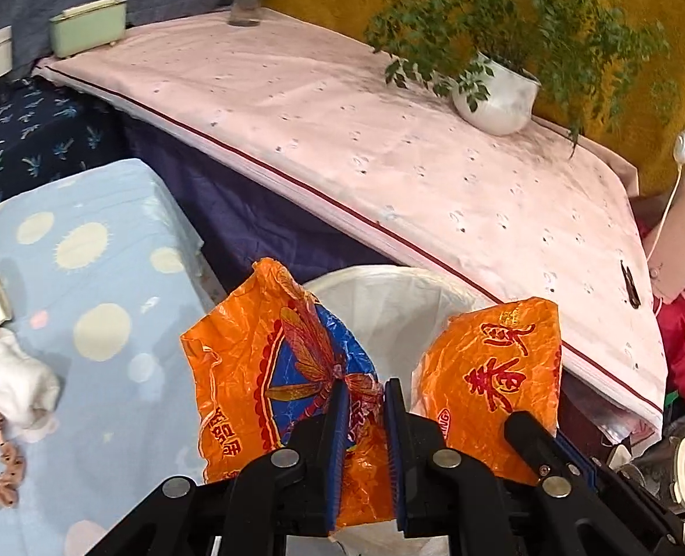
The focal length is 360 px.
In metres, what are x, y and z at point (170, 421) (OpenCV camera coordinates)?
(-0.120, 0.097, 0.212)

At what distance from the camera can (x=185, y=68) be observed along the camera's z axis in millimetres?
526

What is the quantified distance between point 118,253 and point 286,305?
0.773 ft

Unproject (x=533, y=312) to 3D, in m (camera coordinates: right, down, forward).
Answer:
(0.122, 0.021, 0.206)

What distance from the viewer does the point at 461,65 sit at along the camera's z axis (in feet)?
1.782

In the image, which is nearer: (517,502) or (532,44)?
(517,502)

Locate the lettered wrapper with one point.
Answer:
[499, 378]

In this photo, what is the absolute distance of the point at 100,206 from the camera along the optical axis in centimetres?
32.1

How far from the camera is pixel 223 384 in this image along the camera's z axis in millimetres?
138

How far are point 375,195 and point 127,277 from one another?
25.3 centimetres

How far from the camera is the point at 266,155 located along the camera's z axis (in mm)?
377

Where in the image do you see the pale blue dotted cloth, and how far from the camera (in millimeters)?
[91, 245], 288 millimeters

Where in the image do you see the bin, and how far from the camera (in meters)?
(394,297), 0.353 meters

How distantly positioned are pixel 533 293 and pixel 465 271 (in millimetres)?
80

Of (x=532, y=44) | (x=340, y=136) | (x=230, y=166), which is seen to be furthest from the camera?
(x=532, y=44)

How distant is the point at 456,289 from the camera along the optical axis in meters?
0.331

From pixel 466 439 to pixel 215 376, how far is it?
13.0 centimetres

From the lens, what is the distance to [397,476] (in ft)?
0.230

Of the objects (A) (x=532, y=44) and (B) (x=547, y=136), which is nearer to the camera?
(A) (x=532, y=44)

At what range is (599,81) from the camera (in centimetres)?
46.6
